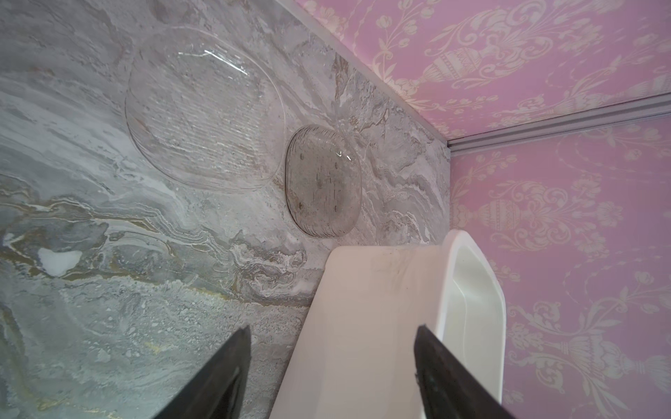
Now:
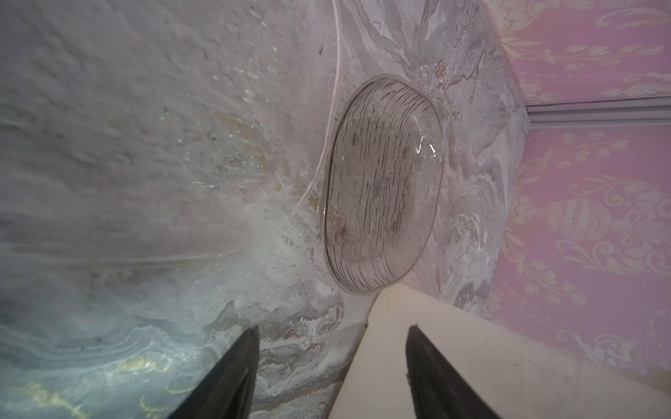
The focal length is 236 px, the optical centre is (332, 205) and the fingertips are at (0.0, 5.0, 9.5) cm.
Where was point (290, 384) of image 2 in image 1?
[275, 293]
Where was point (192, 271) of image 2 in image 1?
[224, 209]
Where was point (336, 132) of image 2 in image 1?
[286, 151]
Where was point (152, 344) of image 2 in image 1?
[207, 241]
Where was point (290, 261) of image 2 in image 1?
[270, 216]
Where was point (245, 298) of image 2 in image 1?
[247, 230]
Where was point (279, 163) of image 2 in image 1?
[262, 166]
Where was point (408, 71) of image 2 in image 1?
[330, 122]
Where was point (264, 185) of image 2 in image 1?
[255, 175]
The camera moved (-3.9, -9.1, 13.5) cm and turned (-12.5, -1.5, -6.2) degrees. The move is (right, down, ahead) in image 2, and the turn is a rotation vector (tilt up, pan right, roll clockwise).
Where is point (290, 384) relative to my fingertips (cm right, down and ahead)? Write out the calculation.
In image 1: (275, 293)
Lens distortion: small
With the camera's turn undone = (275, 293) rotated by (12.5, 1.5, 6.2) degrees = (278, 232)
Shift in y = 232 - 384 = -152 px
Pixels from centre = 232 - 205 = 27 px
Depth = (focal length * move down - pixels from centre * move ahead) / shift = (236 * (-9.1) - 27 * 13.5) / (-152) = (-2147.6 - 364.5) / (-152) = -2512.1 / (-152) = 16.5 cm
Right of the camera ≈ -2.9 cm
Down from the camera ≈ 11.7 cm
From the fingertips = (right, down, depth) - fingertips = (-2.9, 11.7, 16.5) - (0.0, 5.0, 9.5) = (-2.9, 6.7, 7.0) cm
Between the fingers? no
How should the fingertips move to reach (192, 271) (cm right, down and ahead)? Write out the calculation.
In image 1: (224, 209)
Lens distortion: small
With the camera's turn undone = (224, 209) rotated by (12.5, 1.5, 6.2) degrees = (232, 146)
Shift in y = 146 - 271 = -125 px
Pixels from centre = 146 - 205 = -59 px
Depth = (focal length * move down - pixels from centre * move ahead) / shift = (236 * (-9.1) - (-59) * 13.5) / (-125) = (-2147.6 - (-796.5)) / (-125) = -1351.1 / (-125) = 10.8 cm
Right of the camera ≈ -6.5 cm
Down from the camera ≈ 2.8 cm
From the fingertips = (right, down, depth) - fingertips = (-6.5, 2.8, 10.8) - (0.0, 5.0, 9.5) = (-6.5, -2.2, 1.3) cm
Between the fingers? no
